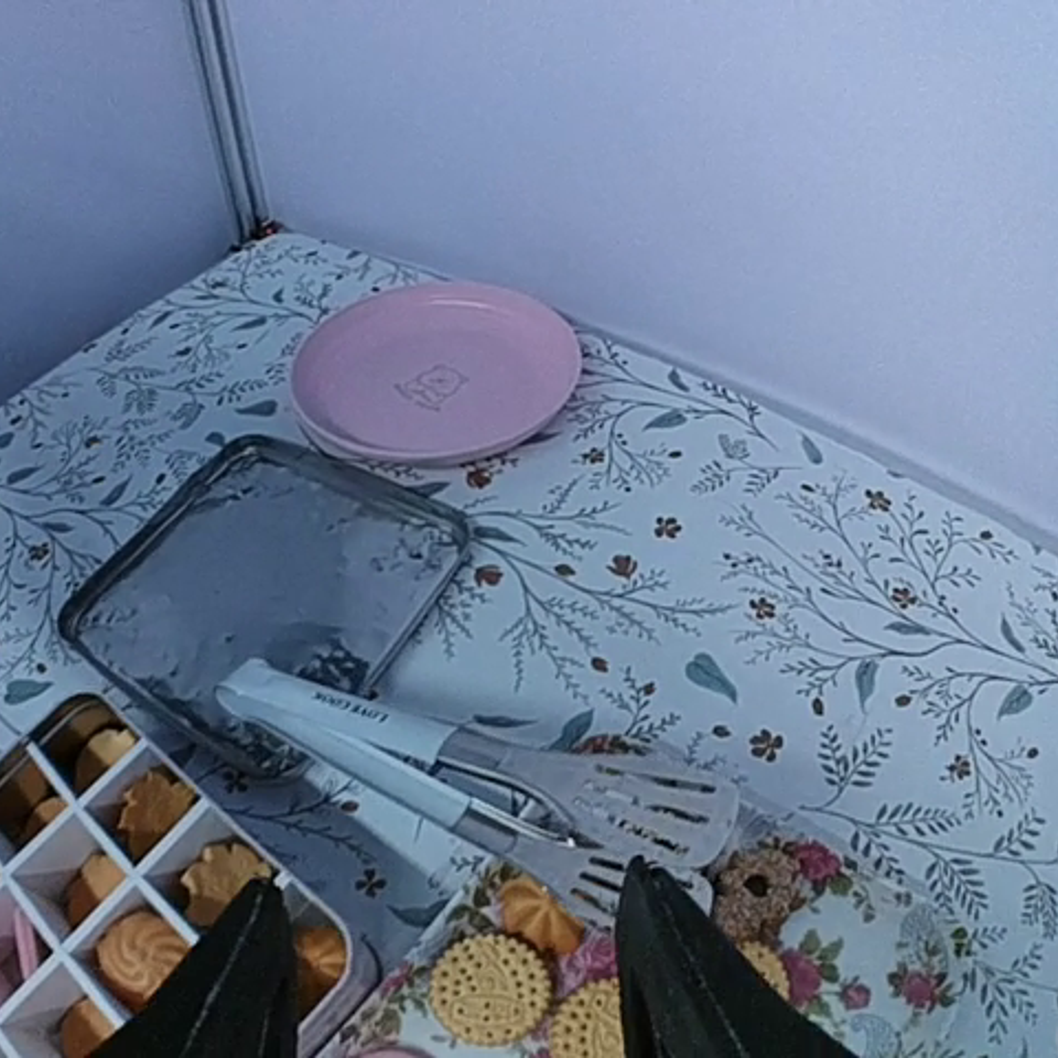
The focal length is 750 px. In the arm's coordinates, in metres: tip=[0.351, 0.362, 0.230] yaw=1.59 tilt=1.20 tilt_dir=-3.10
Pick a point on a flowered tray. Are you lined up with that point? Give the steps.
Flowered tray: at (871, 959)
Going straight down, the gripper lands at: (500, 1028)
Gap right in the picture ≈ 0.159 m
Gap up in the picture ≈ 0.006 m
Picture right, in the arm's axes = (cos(yaw), sin(yaw)) = (cos(1.59), sin(1.59)) = (-0.019, 1.000)
Picture up, in the arm's axes = (-sin(yaw), cos(yaw)) = (-1.000, -0.019)
Move = gap right × picture right + gap up × picture up = 0.159 × (-0.019, 1.000) + 0.006 × (-1.000, -0.019) = (-0.009, 0.159) m
Target = tip + move = (0.351, 0.362) + (-0.009, 0.159) = (0.342, 0.521) m
Distance to move = √((-0.009)² + 0.159²) = 0.159 m
Lined up (within 0.02 m)? 0.159 ≥ 0.02, so no
